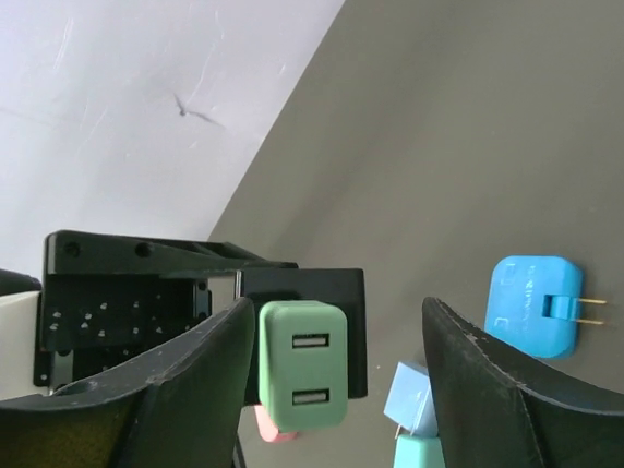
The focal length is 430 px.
Measuring each object's horizontal distance from the right edge of the image, which is closer, the blue cube socket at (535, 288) or the green USB plug?
(1) the green USB plug
(2) the blue cube socket
(2)
If you tore the picture into two strips with a vertical tear separating the green USB plug from the blue cube socket, which strip would the blue cube socket be on, the right or left strip?
(1) left
(2) right
(2)
If a sonar at the camera pinged, whose echo would come back last, the green USB plug or the blue cube socket?
(1) the green USB plug
(2) the blue cube socket
(2)
